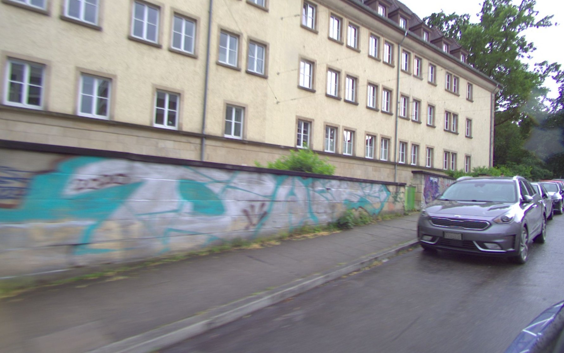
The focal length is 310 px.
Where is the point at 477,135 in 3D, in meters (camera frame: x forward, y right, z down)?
(34.31, 21.21, -4.34)

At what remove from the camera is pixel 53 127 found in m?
12.6

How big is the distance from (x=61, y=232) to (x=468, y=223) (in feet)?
21.0

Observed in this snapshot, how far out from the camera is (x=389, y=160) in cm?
2494

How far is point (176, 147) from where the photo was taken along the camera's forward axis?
50.7 ft

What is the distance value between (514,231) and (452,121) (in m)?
29.7

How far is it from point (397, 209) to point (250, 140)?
9384mm

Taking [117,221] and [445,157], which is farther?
[445,157]

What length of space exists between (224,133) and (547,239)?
1386cm

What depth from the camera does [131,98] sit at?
14324 mm

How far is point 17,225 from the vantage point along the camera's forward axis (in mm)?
3609

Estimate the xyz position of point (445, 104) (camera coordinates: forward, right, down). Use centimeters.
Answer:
(3053, 1584, -665)

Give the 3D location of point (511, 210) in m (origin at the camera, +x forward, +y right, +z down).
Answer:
(5.58, 4.05, 0.57)

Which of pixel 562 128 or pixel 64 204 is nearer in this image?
pixel 64 204

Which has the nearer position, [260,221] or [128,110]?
[260,221]

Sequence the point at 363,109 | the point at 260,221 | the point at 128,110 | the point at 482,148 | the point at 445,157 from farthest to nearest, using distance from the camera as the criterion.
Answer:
1. the point at 482,148
2. the point at 445,157
3. the point at 363,109
4. the point at 128,110
5. the point at 260,221

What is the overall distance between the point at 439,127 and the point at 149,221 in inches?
1207

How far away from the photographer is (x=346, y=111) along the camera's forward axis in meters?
22.5

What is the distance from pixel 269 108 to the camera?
18.7 meters

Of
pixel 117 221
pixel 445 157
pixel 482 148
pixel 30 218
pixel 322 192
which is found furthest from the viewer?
pixel 482 148

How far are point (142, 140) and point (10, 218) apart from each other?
1170 cm

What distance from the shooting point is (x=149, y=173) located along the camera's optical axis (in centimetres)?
470

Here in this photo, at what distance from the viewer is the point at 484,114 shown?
35.3 m
